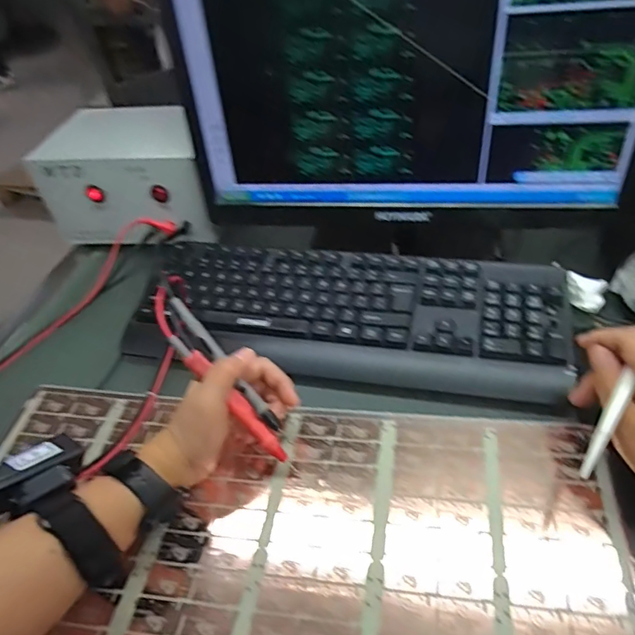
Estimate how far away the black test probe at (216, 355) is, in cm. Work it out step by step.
Endpoints: (160, 285), (277, 433)
Physical span ≈ 14.7 cm
Span in the image = √((277 − 160)² + (433 − 285)²) = 189 px
Focal length ≈ 480 px
Depth = focal length × physical span ÷ span in the image = 480 × 14.7 ÷ 189 = 37.3 cm
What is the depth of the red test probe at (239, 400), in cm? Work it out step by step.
Endpoints: (189, 354), (286, 458)
Physical span ≈ 11.0 cm
Span in the image = √((286 − 189)² + (458 − 354)²) = 142 px
Depth = focal length × physical span ÷ span in the image = 480 × 11.0 ÷ 142 = 37.2 cm
